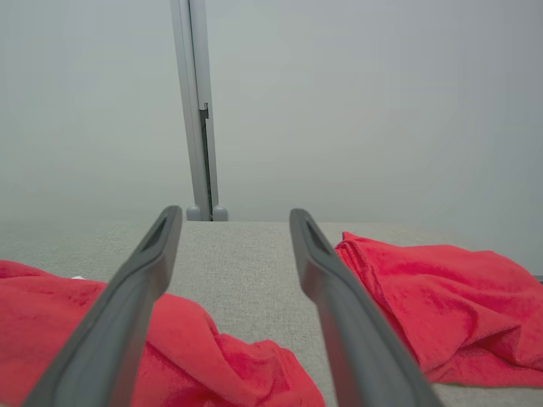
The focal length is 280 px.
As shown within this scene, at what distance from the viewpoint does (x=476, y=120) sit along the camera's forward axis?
24.82 inches

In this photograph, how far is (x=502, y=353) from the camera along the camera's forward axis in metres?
0.23

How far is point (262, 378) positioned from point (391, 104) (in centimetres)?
60.0

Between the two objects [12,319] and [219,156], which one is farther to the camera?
[219,156]

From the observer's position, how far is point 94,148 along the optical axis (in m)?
0.65

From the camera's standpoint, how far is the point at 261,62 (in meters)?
0.57

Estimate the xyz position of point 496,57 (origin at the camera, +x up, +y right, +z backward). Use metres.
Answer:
(0.287, 0.443, -0.575)

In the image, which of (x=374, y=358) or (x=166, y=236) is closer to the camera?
(x=374, y=358)

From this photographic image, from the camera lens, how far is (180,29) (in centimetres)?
53.9

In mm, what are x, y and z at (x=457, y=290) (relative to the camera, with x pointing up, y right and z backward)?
(-77, 163, -260)

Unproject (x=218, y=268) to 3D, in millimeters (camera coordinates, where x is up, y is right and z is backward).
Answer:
(-75, -61, -319)

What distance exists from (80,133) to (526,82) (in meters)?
0.99

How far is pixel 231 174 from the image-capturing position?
0.69 meters

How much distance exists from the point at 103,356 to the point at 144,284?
2.1 centimetres

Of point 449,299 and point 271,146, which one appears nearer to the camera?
point 449,299

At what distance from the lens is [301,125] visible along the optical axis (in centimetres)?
63.1

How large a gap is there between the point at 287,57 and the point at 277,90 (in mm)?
64

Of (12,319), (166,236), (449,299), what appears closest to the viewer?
(166,236)

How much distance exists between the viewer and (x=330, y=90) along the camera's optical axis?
23.54 inches

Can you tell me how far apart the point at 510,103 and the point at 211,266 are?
0.70 m

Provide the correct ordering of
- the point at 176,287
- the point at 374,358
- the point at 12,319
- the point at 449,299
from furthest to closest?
the point at 176,287
the point at 449,299
the point at 12,319
the point at 374,358

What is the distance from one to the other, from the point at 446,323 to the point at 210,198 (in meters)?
0.59

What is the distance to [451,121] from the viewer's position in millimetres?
630
